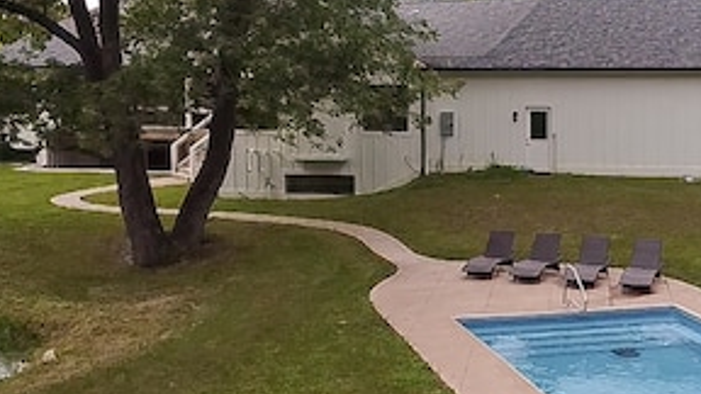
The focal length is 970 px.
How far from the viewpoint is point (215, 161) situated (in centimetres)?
2050

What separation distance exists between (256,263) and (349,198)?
7125 millimetres

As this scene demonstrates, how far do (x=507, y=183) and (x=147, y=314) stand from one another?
37.3 feet

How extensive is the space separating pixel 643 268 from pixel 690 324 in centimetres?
228

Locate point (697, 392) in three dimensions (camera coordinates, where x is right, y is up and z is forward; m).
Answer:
(4.36, -2.46, 12.20)

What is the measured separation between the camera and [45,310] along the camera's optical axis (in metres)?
17.5

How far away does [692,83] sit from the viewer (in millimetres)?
25077

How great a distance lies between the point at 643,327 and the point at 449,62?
13380 millimetres

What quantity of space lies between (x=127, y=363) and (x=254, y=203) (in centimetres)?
1310

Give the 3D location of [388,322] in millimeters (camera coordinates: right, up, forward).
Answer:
(566, -1860, 14516)

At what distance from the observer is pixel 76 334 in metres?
16.3

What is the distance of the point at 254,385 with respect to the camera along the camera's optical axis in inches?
474

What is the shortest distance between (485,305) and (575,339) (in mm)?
1639

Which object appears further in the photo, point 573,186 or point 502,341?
point 573,186

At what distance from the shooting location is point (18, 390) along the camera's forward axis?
42.9 feet

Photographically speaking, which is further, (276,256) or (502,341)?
(276,256)

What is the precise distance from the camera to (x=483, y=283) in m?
17.1

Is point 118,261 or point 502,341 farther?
point 118,261

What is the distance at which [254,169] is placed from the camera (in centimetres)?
2798

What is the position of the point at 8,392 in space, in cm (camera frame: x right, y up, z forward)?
(-450, -258, 1299)

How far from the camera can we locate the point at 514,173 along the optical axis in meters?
25.9

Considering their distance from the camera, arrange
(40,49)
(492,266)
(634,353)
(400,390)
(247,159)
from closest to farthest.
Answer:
(400,390), (634,353), (492,266), (40,49), (247,159)

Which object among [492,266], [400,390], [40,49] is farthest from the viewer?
[40,49]
